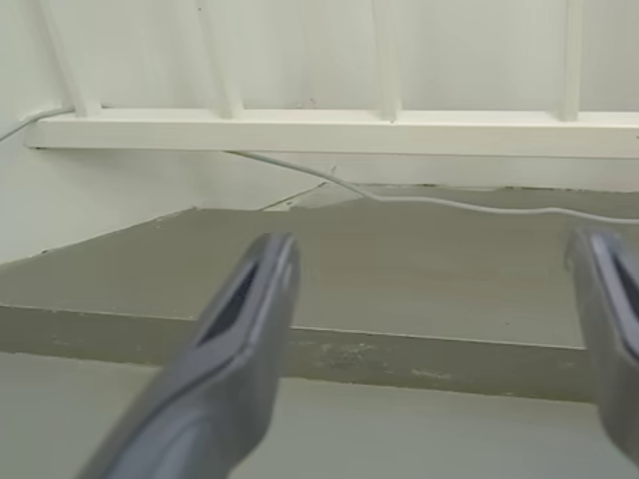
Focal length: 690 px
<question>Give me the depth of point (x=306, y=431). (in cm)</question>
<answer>73.7 cm.</answer>
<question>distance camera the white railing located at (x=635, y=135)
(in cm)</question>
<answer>66.6 cm.</answer>
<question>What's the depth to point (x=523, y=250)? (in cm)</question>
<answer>83.0 cm.</answer>
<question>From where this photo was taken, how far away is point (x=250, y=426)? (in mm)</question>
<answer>88 mm.</answer>
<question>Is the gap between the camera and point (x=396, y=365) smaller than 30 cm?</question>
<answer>No.</answer>
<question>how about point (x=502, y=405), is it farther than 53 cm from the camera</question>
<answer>Yes.</answer>
